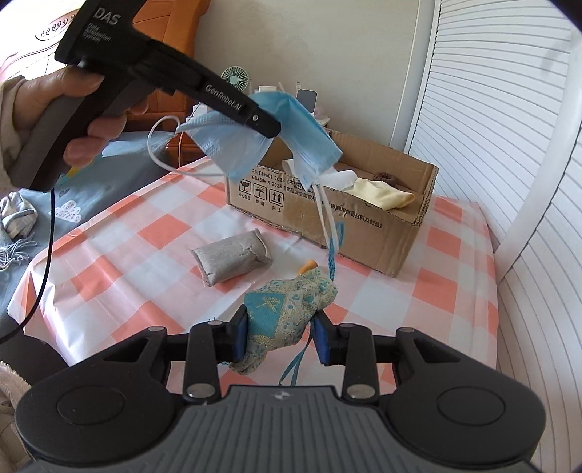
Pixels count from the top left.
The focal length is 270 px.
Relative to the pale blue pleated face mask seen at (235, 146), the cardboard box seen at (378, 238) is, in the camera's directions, 5.4 in right, 2.9 in down and 2.5 in forward.
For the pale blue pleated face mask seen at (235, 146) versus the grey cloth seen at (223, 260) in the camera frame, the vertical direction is up.
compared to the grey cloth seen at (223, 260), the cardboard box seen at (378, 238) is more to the right in this shot.
